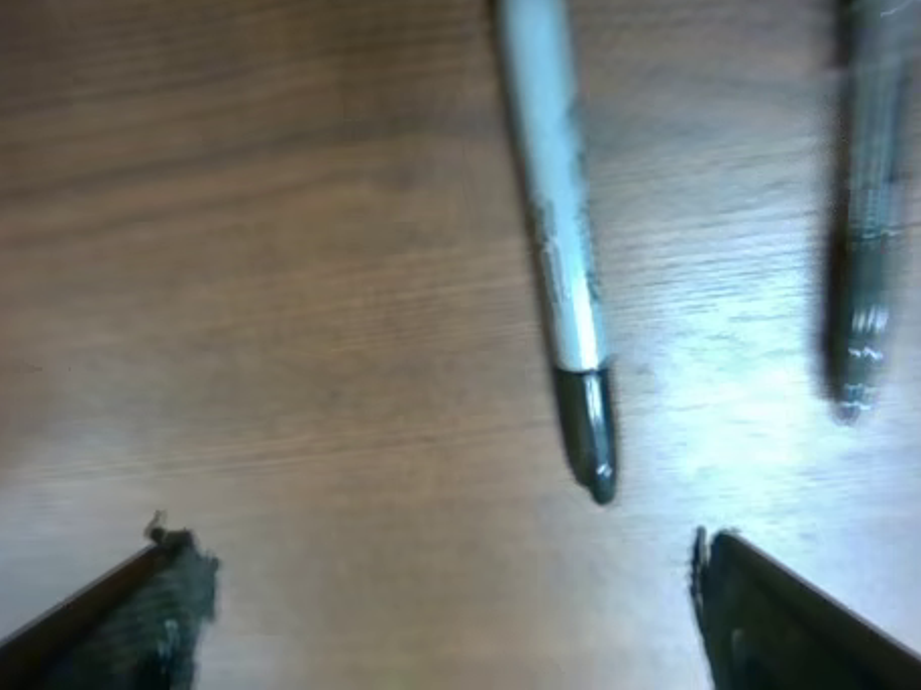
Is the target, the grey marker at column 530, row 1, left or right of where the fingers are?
Right.
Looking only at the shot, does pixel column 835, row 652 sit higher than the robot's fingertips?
No.
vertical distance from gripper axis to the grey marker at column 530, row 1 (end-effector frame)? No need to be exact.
Up by 0.08m.
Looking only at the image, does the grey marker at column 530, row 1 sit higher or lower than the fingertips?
Higher.
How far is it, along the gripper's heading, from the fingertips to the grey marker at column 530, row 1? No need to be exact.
0.06m.
